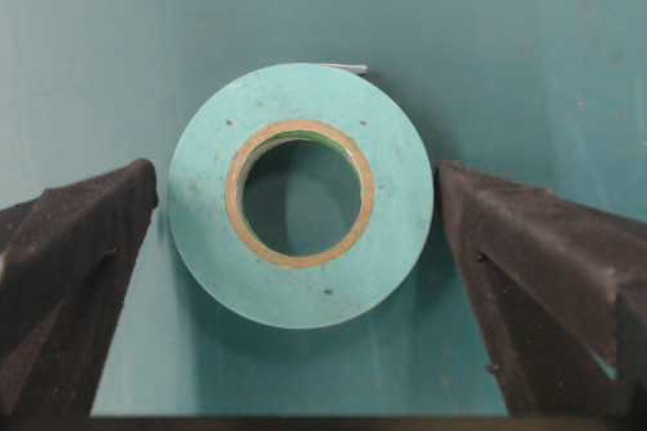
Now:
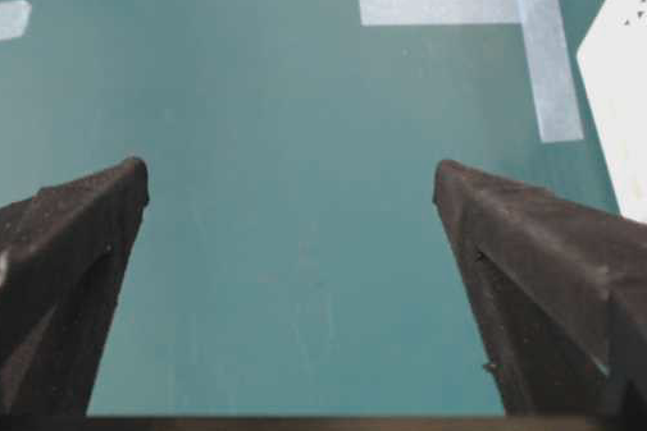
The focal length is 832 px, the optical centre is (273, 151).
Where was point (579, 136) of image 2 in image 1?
out of view
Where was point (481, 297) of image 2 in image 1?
on the gripper
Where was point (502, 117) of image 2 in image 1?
out of view
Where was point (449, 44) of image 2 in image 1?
out of view
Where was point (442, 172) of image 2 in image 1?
on the gripper
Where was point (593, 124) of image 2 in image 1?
out of view
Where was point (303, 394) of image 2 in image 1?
hidden
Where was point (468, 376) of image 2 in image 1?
out of view
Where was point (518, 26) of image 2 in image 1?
out of view
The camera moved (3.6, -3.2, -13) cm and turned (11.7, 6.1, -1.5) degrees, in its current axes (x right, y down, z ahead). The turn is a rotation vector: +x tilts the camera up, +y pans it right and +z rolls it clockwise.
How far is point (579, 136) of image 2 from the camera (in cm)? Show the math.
Same point in image 1: out of view, so can't triangulate
Depth ≈ 33.8 cm
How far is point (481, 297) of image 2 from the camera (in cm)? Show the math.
Same point in image 1: it moves with the camera, so can't triangulate
Depth ≈ 13.2 cm
